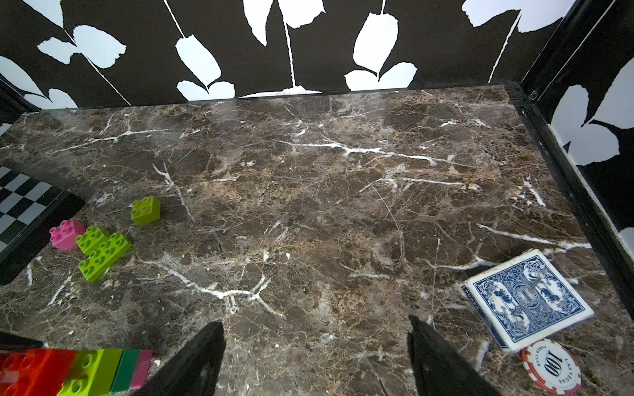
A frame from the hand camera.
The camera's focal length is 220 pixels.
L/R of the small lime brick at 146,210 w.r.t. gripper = left
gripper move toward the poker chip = right by 22 cm, down by 13 cm, forward by 6 cm
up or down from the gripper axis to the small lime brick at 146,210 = down
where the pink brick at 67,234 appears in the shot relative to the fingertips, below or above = above
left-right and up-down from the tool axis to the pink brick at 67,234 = left by 37 cm, down by 10 cm
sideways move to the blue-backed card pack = right by 22 cm
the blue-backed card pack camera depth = 22 cm
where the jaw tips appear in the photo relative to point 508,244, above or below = below
